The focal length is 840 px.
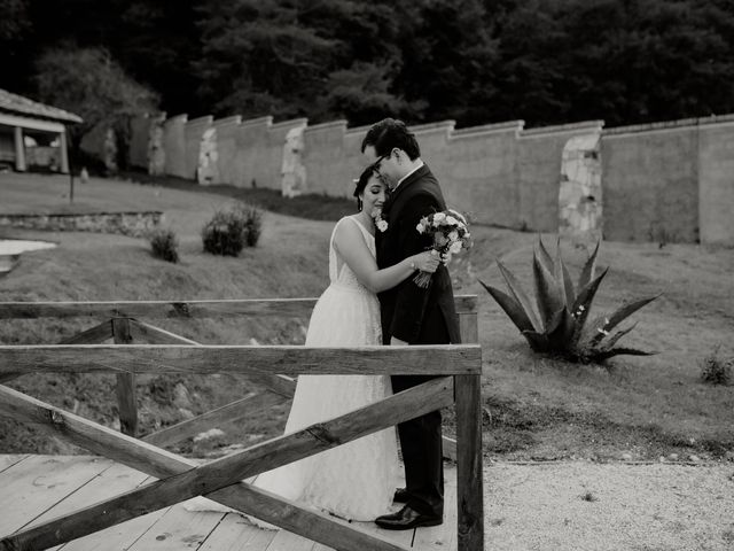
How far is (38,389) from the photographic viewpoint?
7.98 m

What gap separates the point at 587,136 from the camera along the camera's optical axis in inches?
751

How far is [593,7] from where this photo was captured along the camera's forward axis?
111 ft

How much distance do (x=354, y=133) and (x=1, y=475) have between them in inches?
835

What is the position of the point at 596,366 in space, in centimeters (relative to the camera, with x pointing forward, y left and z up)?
(835, -229, -91)

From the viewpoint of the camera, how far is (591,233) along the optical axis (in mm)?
18812

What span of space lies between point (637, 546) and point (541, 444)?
6.98 feet

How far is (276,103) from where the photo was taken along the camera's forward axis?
33344 mm

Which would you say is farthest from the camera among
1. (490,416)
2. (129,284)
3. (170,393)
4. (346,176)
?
(346,176)

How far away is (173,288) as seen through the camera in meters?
12.1

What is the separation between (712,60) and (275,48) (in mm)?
17010

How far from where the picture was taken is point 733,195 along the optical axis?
17.0 meters

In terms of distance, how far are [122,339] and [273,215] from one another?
1862 centimetres

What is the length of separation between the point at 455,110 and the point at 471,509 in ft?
110

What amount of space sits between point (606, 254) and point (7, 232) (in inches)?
434

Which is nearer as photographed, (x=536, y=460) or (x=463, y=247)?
(x=463, y=247)

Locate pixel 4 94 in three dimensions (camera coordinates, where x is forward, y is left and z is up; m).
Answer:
(26.97, 11.69, 5.82)

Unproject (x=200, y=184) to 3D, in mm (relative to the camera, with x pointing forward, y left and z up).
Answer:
(32344, 6447, 3522)

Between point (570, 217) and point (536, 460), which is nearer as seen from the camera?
point (536, 460)

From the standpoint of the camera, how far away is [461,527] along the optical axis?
3318mm

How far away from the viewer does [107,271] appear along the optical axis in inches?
466

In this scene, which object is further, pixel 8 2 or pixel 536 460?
pixel 8 2

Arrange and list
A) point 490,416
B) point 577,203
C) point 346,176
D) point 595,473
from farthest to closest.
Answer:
1. point 346,176
2. point 577,203
3. point 490,416
4. point 595,473
